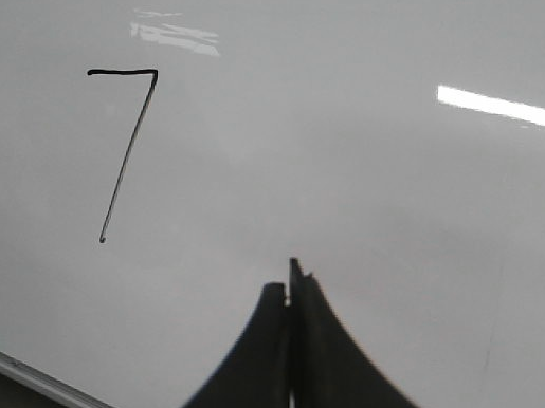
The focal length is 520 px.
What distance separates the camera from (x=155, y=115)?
0.402m

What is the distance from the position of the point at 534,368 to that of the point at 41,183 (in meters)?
0.390

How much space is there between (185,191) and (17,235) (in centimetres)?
17.1

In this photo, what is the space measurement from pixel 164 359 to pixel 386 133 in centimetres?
23.8

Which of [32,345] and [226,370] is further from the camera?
[32,345]

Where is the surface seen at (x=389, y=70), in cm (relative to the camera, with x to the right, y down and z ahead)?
(7.6, -8.6, 33.0)

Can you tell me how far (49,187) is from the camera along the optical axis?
443 mm

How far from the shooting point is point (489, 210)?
1.026 ft

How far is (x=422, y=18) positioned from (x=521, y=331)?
0.649 feet

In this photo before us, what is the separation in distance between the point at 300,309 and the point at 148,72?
34.4 cm

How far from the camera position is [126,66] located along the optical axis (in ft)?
1.344

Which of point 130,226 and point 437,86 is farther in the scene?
point 130,226

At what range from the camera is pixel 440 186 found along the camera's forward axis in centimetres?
32.2

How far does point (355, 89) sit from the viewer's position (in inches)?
13.37

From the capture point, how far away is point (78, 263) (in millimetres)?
437

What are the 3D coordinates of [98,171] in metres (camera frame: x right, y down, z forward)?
(-0.140, -0.026, 0.425)

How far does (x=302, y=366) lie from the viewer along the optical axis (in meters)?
0.086

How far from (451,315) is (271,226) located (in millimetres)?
130

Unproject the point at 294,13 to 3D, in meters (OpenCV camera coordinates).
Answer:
(0.015, -0.131, 0.353)

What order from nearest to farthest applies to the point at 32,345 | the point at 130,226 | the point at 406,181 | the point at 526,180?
1. the point at 526,180
2. the point at 406,181
3. the point at 130,226
4. the point at 32,345

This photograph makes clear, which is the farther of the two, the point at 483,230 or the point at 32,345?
the point at 32,345

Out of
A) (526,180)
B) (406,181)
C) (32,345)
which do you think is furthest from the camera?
(32,345)

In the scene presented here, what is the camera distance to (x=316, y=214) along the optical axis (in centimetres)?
35.3
